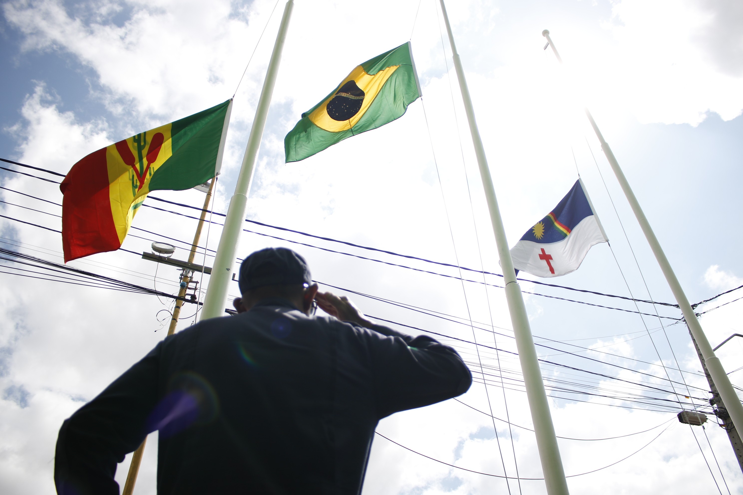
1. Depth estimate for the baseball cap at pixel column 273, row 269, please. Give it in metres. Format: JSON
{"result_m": 1.393}
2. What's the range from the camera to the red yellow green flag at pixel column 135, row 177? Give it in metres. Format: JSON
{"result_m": 3.386}
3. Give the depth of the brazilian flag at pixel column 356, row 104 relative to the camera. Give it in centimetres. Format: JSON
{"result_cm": 412.0}
